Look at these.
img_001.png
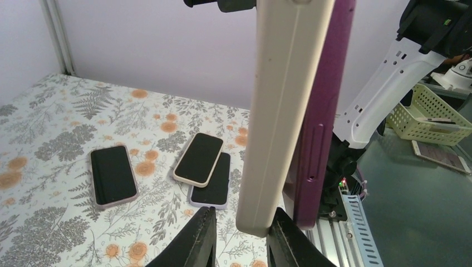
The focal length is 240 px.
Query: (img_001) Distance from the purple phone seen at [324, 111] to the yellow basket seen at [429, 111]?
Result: about 1069 mm
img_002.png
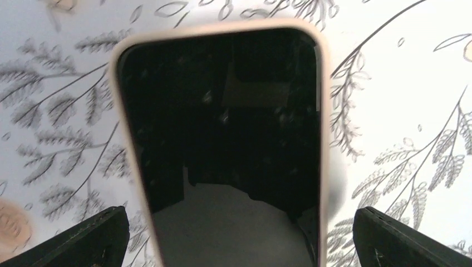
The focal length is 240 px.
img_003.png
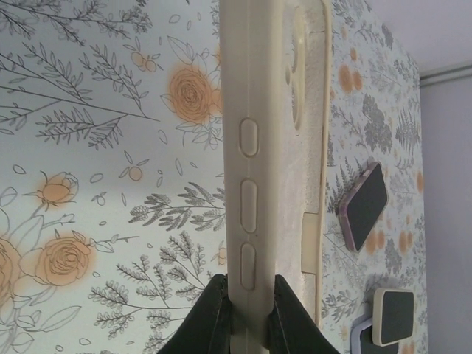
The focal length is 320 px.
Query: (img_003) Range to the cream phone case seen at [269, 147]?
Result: about 62 mm
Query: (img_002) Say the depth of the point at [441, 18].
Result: about 81 mm
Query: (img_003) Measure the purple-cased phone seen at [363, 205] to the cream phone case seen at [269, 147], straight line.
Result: about 411 mm
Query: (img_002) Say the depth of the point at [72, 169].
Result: about 111 mm
